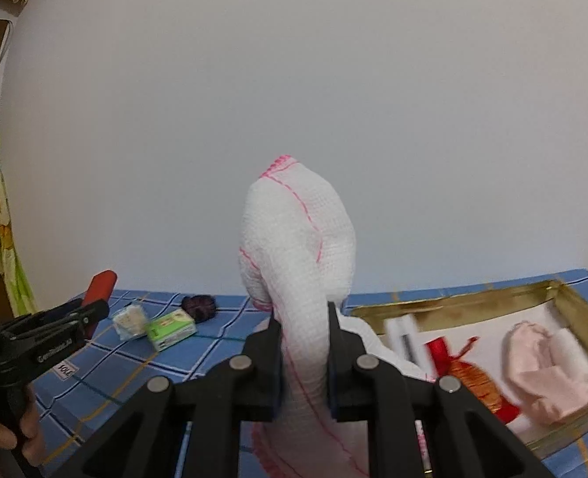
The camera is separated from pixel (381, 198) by 36.6 centimetres.
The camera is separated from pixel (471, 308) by 26.6 centimetres.
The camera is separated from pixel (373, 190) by 36.5 centimetres.
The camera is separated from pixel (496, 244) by 34.0 centimetres.
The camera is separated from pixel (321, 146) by 36.1 centimetres.
